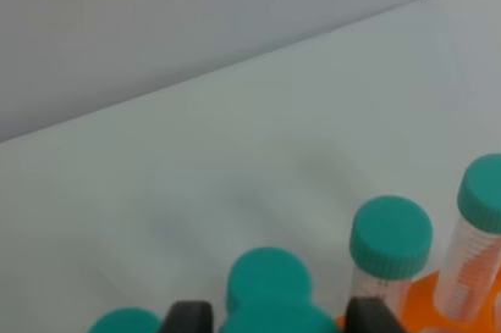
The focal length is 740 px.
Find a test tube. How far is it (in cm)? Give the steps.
Position in the image: (392, 227)
Edges: (350, 234), (422, 266)
Size in pixels = sqrt((422 - 350)^2 + (266 - 234)^2) = 79 px
Real size: about 2.0 cm
Distance = focal length * real size / size in pixels = 740 * 2.0 / 79 = 18.7 cm
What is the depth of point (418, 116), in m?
0.390
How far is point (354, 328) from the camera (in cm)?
10.9
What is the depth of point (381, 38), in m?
0.439
